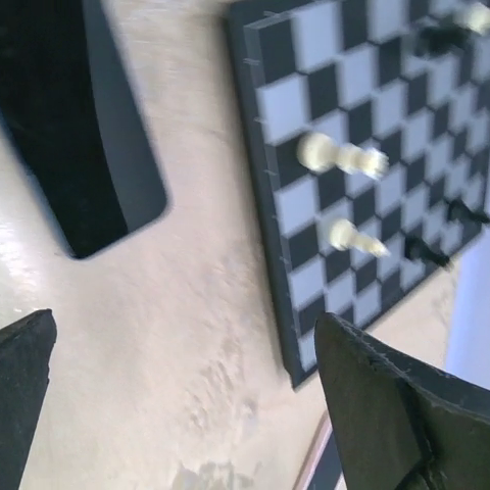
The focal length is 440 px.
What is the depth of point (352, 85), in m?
0.307
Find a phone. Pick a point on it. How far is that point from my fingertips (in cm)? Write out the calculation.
Where the fingertips would meet: pixel (184, 321), depth: about 14.8 cm
Phone: pixel (40, 45), depth: about 20.0 cm
Forward = object depth - fingertip depth = 20.0 - 14.8 = 5.2 cm
Right of the fingertips: about -6.9 cm
Down from the fingertips: about -11.8 cm
Straight-line distance = sqrt(forward^2 + right^2 + down^2) = sqrt(5.2^2 + (-6.9)^2 + (-11.8)^2) = 14.6 cm
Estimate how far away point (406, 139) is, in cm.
36.6
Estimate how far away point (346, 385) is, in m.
0.115
